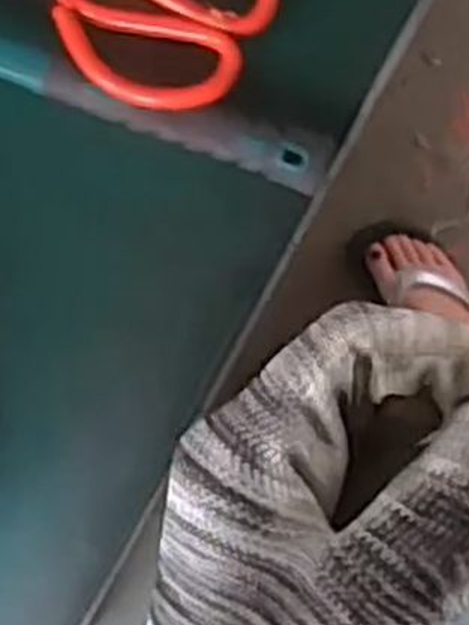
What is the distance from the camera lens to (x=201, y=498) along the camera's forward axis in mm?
227

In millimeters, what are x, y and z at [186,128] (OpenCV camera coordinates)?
(-23, -87, 505)

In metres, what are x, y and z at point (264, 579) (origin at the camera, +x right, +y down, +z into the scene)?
(0.006, 0.053, 0.219)

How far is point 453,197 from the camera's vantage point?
123.2 centimetres

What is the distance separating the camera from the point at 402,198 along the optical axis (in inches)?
48.94

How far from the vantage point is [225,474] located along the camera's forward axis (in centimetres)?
22.6

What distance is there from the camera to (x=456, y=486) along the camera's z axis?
0.221 metres

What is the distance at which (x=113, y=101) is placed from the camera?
1.638 feet

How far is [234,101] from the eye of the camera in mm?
505

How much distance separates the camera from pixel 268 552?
22.1cm

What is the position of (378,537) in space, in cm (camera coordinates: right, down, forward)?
(2.9, 4.5, 22.1)

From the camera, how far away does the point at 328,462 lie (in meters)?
0.231
